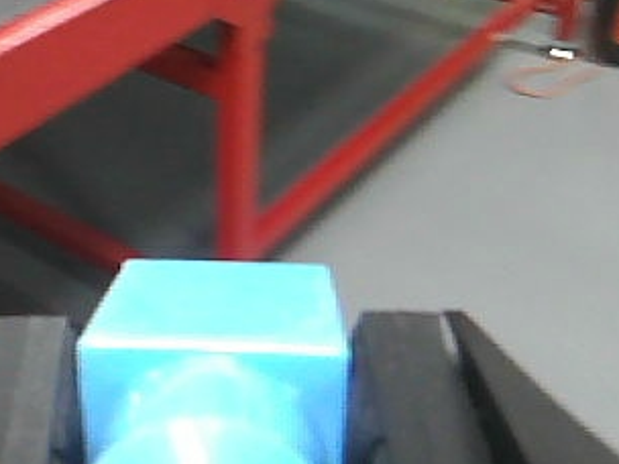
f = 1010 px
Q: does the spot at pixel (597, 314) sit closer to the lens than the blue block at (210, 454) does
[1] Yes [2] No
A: 2
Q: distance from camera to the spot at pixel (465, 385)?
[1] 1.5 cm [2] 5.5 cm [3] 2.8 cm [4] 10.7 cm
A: 4
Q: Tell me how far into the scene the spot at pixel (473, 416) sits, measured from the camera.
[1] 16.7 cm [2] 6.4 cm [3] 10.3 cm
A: 3
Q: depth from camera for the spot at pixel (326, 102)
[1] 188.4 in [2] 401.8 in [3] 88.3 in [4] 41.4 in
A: 3
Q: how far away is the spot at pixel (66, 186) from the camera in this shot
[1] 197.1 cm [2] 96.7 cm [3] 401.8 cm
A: 1
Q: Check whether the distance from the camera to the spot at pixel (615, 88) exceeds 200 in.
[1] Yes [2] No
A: 2
